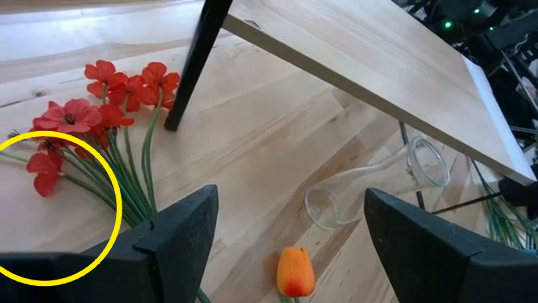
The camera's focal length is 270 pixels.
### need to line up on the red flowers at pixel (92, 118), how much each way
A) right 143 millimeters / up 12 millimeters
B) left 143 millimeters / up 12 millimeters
B

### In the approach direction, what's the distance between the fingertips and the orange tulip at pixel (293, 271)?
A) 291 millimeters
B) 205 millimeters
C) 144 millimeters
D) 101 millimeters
D

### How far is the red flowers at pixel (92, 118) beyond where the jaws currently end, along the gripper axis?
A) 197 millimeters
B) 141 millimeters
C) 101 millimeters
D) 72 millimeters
C

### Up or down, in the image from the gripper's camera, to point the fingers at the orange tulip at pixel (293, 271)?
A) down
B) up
A

